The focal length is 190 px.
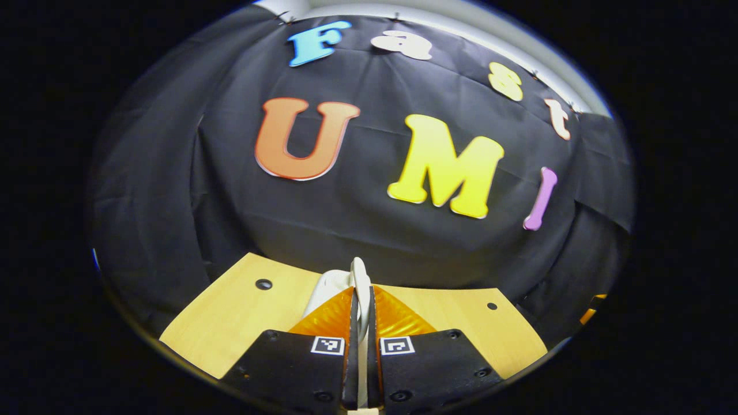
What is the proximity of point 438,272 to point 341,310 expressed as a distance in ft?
1.947

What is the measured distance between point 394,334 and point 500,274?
2.749ft

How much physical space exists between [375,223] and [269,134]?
0.443 m

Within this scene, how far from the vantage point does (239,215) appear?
1.637ft

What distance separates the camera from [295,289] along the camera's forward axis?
45.4 cm

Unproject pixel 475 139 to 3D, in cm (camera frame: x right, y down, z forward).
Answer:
(34.0, -25.2, 46.6)

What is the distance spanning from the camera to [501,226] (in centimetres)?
54.0

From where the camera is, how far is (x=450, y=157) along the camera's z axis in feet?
1.571

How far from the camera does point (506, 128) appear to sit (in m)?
0.454

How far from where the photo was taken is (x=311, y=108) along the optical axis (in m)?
0.437

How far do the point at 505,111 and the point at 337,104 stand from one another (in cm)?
60.1

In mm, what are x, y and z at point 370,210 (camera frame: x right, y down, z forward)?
(7, 1, 512)

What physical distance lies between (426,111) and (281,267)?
717mm

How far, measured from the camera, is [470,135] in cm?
46.5

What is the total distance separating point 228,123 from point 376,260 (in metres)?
0.723

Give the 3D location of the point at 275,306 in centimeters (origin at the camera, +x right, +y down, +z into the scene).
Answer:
(-23.3, 27.9, 35.9)

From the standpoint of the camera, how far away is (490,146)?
46.9cm

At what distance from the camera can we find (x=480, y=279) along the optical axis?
615 mm
